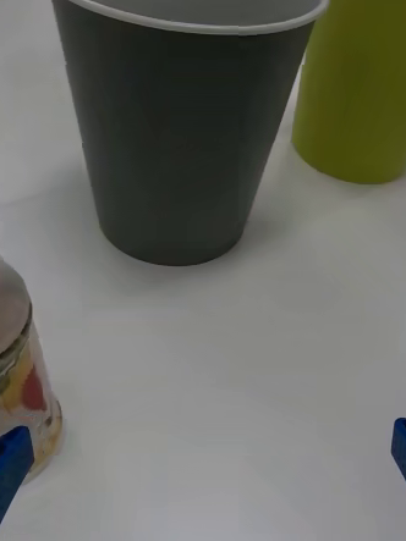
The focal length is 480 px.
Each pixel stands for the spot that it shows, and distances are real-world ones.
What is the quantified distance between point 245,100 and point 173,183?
87 millimetres

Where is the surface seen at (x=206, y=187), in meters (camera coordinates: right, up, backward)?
(0.003, 0.067, -0.396)

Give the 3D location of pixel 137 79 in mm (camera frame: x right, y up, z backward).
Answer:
(-43, 124, -324)

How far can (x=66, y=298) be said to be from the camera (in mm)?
432

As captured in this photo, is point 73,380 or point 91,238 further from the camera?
point 91,238

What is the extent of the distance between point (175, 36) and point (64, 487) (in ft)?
0.981

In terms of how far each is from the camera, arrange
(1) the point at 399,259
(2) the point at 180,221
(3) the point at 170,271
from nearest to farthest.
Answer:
(2) the point at 180,221 < (3) the point at 170,271 < (1) the point at 399,259

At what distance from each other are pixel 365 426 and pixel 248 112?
257 millimetres

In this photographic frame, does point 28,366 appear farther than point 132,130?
No

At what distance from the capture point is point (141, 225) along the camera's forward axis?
435 mm

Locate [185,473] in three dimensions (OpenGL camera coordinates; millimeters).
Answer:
(-13, -145, -334)

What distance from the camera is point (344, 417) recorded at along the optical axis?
375 millimetres

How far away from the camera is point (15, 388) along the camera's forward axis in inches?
10.05

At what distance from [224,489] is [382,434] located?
13.5cm

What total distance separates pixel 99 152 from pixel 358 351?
0.917 ft

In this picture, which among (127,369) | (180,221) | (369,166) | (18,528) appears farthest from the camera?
(369,166)

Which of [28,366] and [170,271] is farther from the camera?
[170,271]

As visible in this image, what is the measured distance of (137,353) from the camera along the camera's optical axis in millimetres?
399

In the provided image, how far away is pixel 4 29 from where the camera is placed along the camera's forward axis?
765 millimetres

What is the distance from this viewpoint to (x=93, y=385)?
0.375 m

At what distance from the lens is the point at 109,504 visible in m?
0.315

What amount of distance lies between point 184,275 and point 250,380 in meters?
0.126

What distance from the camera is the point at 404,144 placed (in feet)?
1.831
